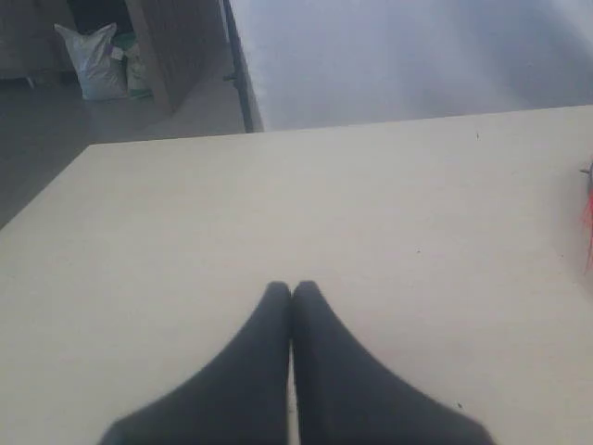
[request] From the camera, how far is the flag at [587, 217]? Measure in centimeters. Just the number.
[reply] 43.5
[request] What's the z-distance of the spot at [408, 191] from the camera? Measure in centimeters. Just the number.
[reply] 50.7
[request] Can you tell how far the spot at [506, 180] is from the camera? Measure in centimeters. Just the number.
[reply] 50.6
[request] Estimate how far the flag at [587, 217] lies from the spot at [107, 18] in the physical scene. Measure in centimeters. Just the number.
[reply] 361.4
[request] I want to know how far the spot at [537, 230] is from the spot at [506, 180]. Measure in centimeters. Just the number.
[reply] 9.5
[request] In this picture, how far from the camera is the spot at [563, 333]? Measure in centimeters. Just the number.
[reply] 32.5
